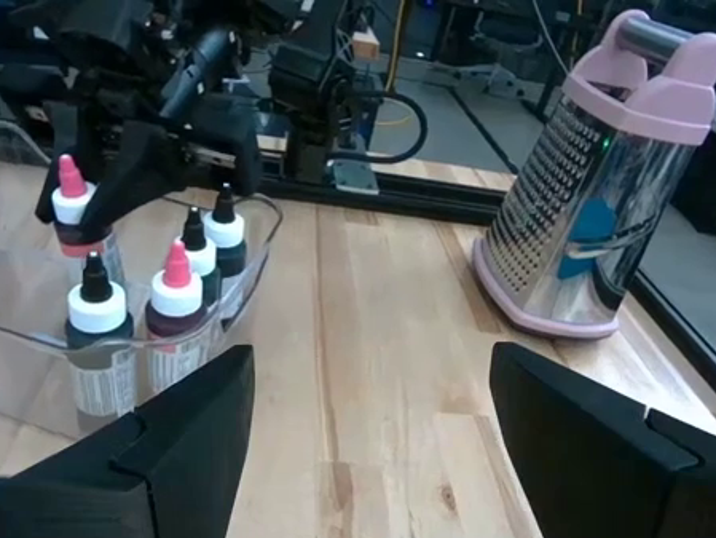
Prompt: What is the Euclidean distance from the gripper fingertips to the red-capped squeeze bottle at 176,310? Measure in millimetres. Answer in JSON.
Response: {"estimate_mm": 197}

